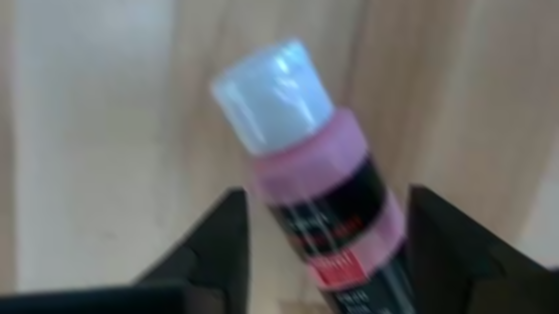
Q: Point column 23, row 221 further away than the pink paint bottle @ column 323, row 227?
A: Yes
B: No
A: A
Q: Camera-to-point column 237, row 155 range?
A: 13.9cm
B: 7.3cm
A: A
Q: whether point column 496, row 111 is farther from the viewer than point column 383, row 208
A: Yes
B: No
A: A
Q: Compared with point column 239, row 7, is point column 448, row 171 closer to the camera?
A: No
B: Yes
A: A
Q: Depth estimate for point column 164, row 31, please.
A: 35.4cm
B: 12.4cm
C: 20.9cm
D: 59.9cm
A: B
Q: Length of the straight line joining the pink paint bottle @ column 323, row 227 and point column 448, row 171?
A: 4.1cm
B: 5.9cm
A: B
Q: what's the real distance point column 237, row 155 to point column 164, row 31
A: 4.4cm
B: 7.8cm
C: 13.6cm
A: A
